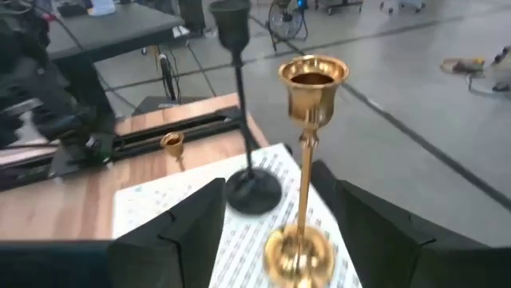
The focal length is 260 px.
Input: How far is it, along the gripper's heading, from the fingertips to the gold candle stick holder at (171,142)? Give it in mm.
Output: 279 millimeters.
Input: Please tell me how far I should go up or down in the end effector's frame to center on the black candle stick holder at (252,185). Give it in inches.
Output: 3.5 inches down.
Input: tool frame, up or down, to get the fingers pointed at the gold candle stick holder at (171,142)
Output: Down.
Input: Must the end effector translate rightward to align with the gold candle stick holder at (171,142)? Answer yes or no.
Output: No.
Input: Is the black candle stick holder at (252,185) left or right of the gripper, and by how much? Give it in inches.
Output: 0.6 inches left.
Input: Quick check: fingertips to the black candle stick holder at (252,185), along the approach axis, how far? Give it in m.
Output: 0.163 meters.
